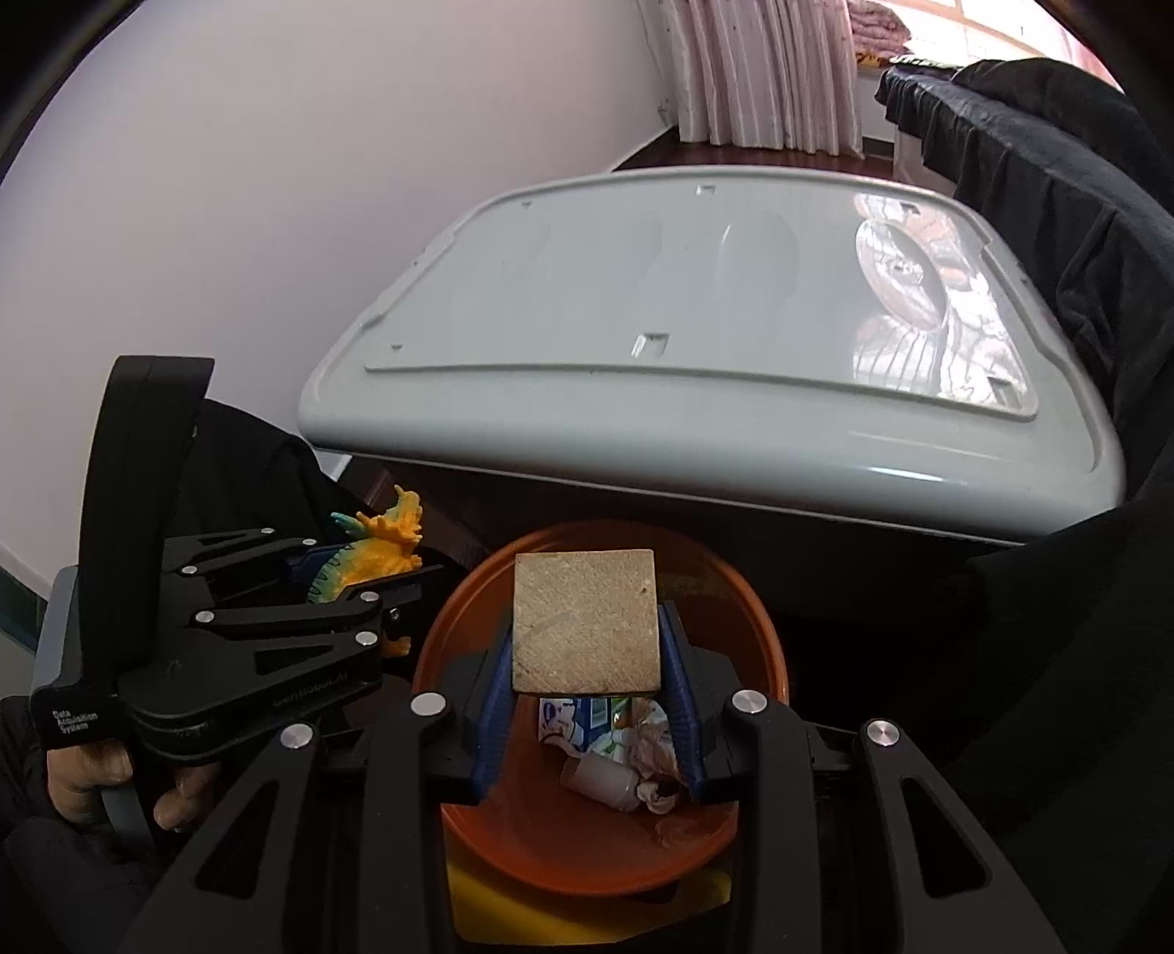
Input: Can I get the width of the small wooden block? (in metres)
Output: 0.036
